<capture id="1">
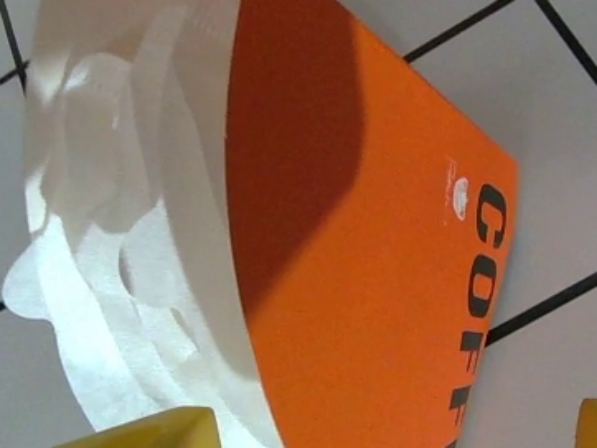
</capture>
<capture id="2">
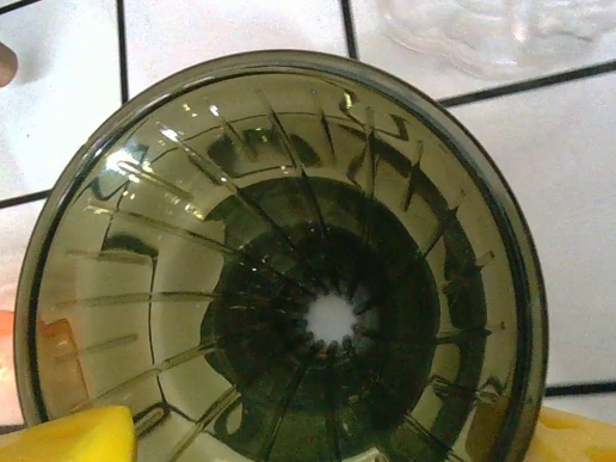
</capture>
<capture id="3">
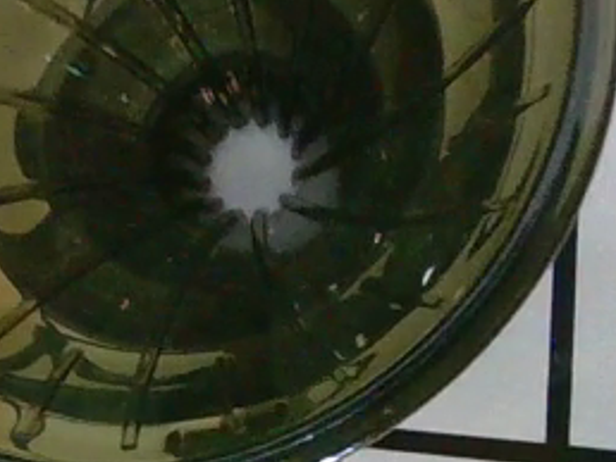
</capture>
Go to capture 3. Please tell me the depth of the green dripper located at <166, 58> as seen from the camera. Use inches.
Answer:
6.2 inches from the camera.
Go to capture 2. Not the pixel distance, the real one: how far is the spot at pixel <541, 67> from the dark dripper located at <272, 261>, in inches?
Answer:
Somewhere around 4.4 inches.
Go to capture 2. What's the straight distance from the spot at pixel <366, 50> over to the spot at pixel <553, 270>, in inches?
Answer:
Just about 4.0 inches.
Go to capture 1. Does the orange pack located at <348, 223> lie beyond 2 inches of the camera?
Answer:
yep
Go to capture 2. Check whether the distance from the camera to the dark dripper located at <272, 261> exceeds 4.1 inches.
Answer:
yep
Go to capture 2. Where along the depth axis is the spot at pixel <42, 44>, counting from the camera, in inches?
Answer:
The camera is 8.8 inches from the spot at pixel <42, 44>.
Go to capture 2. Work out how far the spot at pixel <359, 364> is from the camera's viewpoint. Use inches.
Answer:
I'd estimate 5.5 inches.
